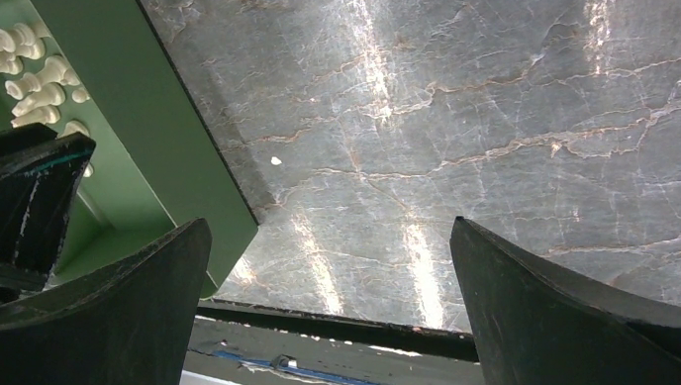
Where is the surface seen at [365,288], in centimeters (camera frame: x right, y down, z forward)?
(1.8, 7.0, 31.6)

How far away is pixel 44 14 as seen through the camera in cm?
18.6

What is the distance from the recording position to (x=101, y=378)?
0.255 ft

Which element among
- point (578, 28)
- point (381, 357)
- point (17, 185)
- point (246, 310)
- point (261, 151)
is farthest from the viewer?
point (246, 310)

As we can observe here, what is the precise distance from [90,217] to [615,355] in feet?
1.34

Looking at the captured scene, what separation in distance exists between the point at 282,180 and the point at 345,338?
16.7 cm

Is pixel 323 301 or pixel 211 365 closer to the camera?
pixel 323 301

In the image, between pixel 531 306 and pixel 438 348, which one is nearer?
pixel 531 306

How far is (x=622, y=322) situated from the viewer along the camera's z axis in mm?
66

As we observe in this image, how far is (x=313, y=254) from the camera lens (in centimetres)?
31.4

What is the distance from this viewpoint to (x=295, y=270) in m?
0.33

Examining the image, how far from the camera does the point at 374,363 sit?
0.37 metres

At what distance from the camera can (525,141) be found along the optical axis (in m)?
0.21

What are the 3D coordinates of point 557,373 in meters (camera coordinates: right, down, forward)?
(0.042, 0.035, 0.084)

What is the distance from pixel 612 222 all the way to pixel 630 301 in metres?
0.16

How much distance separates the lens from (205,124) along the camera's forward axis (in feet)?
0.89

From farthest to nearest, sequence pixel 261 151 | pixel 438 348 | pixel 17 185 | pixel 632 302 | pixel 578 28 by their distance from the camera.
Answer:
pixel 438 348 > pixel 261 151 > pixel 17 185 > pixel 578 28 > pixel 632 302

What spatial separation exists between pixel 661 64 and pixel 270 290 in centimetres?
30.1

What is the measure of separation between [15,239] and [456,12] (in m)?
0.23

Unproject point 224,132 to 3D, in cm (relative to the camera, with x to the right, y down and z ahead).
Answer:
(-7.4, -3.9, 27.0)

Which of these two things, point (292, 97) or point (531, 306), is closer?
point (531, 306)

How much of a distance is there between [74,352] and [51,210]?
192mm

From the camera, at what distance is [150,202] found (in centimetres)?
34.2
